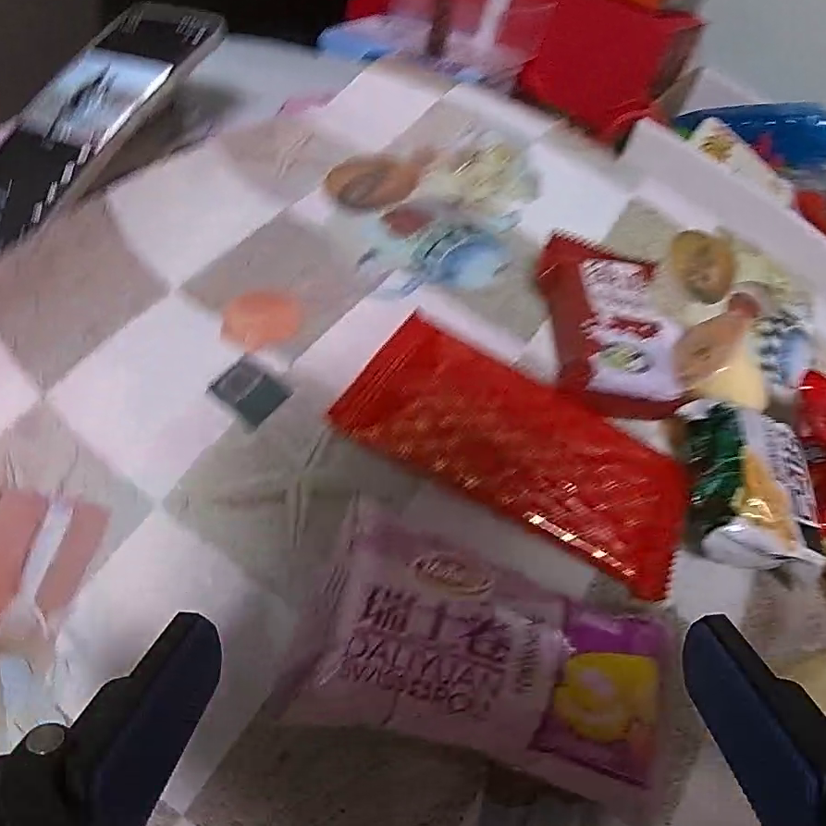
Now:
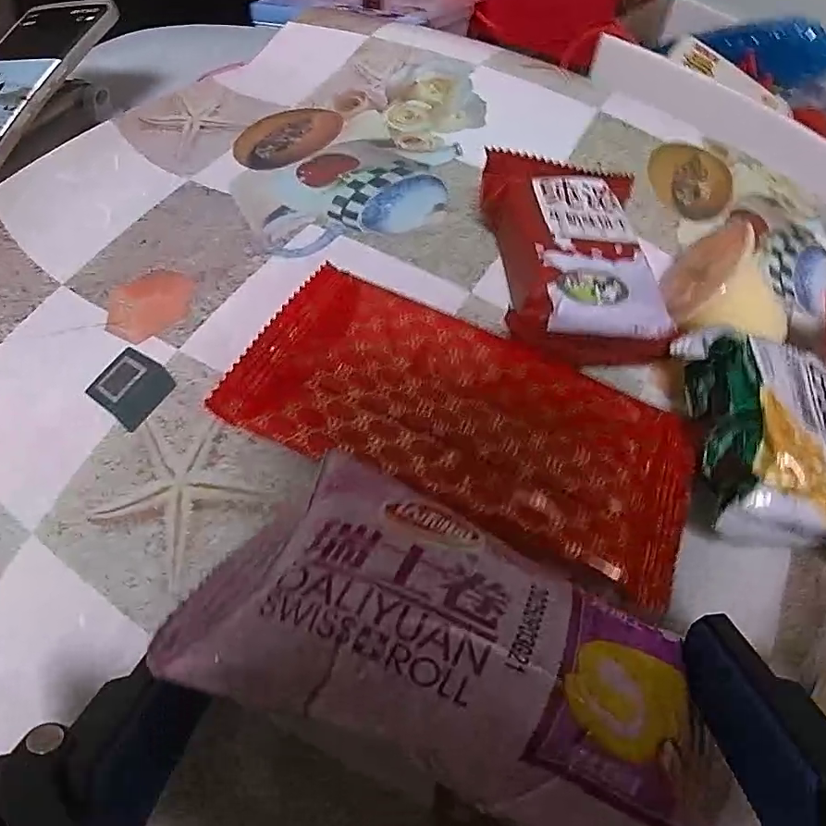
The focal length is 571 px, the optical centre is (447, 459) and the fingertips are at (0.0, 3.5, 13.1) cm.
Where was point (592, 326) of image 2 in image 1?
[621, 389]
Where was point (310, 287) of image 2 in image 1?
[405, 330]
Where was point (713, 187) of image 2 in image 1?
[720, 273]
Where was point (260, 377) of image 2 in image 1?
[368, 399]
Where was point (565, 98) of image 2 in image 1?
[607, 182]
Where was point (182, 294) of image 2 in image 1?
[290, 316]
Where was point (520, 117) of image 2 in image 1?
[570, 195]
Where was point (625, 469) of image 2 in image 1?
[638, 497]
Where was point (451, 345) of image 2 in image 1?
[515, 391]
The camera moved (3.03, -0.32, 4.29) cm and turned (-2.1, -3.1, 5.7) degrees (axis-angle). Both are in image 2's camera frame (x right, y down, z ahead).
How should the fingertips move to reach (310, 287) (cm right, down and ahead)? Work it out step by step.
Match in image 1: (405, 330)
Lens distortion: small
With the camera's turn undone = (405, 330) rotated by (2.1, 3.1, -5.7) degrees = (422, 312)
Parallax in x = 422 - 310 = 112 px
Pixels from centre = 422 - 447 = -25 px
Depth = (focal length · move right - pixels from centre · move ahead) / parallax = (571 · 3.03 - (-25) · 4.29) / 112 = (1730.13 - (-107.25)) / 112 = 1837.38 / 112 = 16.4 cm
Right of the camera ≈ -4.2 cm
Down from the camera ≈ -5.2 cm
From the fingertips = (right, down, depth) - fingertips = (-4.2, -5.2, 16.4) - (0.0, 3.5, 13.1) = (-4.2, -8.7, 3.3) cm
Between the fingers? no
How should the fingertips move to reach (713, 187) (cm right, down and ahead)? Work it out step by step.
Match in image 1: (720, 273)
Lens distortion: too large to triangulate
Estimated depth ≈ 20.9 cm
Right of the camera ≈ 11.6 cm
Down from the camera ≈ -11.9 cm
From the fingertips = (right, down, depth) - fingertips = (11.6, -11.9, 20.9) - (0.0, 3.5, 13.1) = (11.6, -15.4, 7.8) cm
Between the fingers? no
